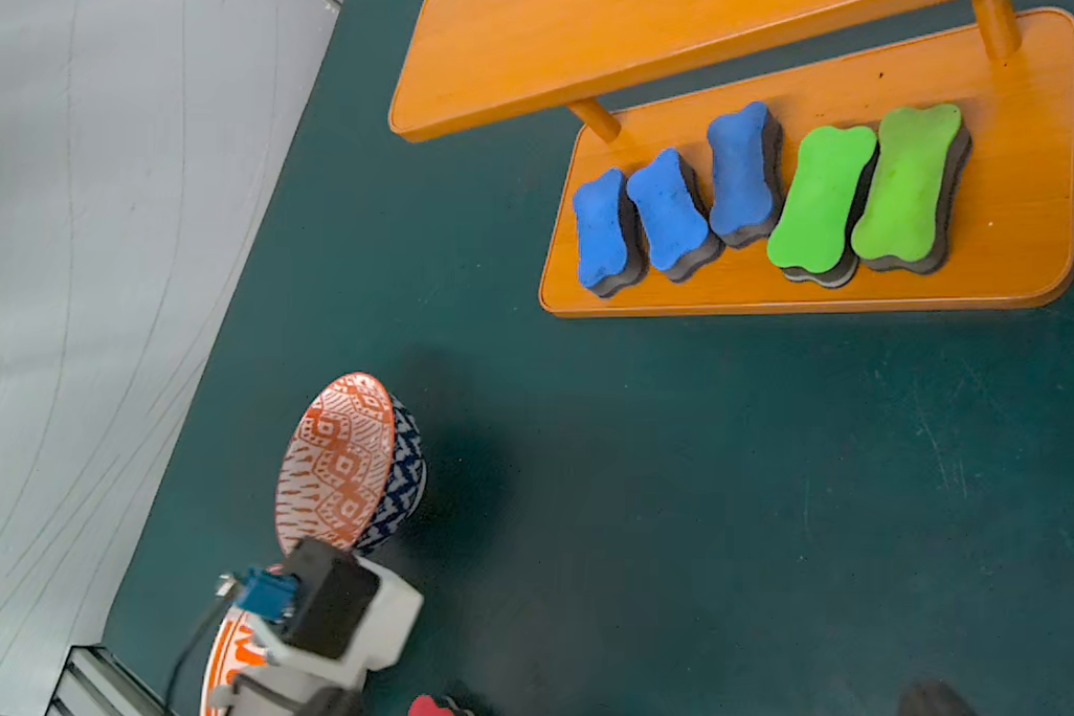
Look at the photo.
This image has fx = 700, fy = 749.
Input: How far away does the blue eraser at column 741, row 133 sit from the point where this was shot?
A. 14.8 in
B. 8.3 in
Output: A
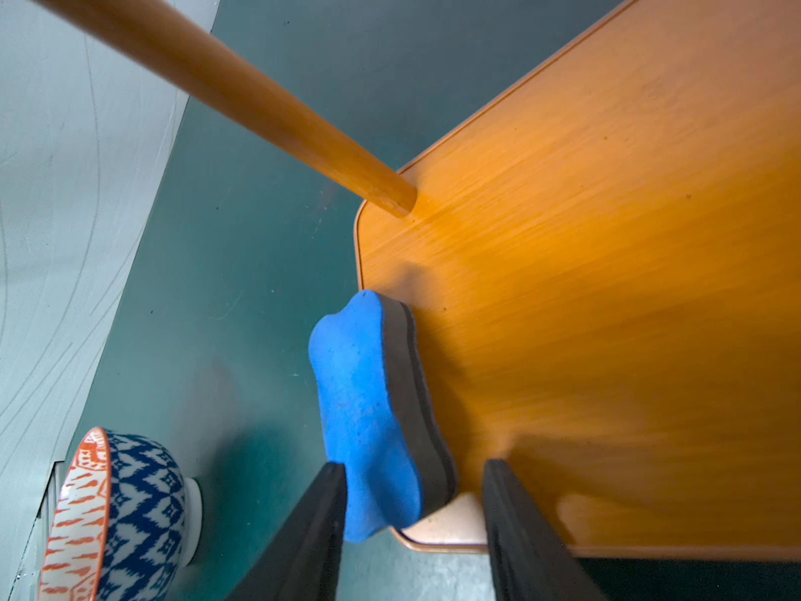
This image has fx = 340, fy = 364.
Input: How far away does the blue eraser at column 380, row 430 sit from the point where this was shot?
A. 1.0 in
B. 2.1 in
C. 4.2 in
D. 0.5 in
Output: C
